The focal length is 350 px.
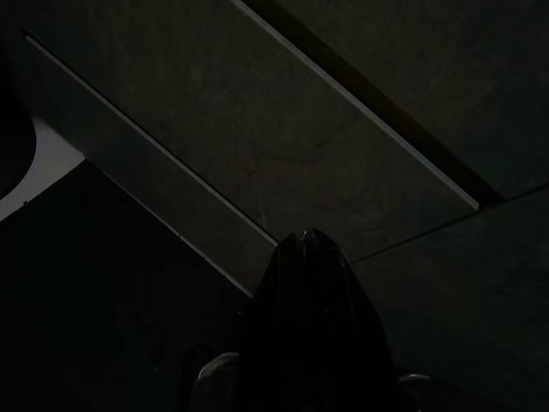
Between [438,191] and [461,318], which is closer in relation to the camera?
[438,191]

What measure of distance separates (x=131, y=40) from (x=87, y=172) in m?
0.448

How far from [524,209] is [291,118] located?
177mm

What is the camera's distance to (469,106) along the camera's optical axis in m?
0.198

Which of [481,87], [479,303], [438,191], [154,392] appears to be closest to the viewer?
[481,87]

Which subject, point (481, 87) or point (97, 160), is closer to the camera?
point (481, 87)

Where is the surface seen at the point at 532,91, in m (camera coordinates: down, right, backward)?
(-0.055, 0.129, -0.176)

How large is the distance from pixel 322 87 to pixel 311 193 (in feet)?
0.395

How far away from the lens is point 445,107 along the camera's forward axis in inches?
8.13

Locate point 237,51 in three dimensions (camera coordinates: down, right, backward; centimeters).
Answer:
(-11.5, -3.2, -26.7)

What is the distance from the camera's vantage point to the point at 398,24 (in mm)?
188

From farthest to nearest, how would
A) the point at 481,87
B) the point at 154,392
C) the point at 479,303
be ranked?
the point at 154,392 > the point at 479,303 > the point at 481,87

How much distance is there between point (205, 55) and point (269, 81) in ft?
0.212

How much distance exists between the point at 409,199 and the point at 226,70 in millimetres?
183

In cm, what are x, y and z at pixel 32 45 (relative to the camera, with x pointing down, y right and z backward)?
(-20.5, -33.0, -46.2)

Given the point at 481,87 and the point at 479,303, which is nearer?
the point at 481,87

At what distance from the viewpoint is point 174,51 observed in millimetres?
308

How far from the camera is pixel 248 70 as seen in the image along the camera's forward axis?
0.274 meters

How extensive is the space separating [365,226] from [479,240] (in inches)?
3.82

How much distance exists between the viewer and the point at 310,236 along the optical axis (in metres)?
0.095

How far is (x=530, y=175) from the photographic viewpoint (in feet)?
0.679

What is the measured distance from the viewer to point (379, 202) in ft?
0.973

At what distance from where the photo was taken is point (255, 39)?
250 millimetres
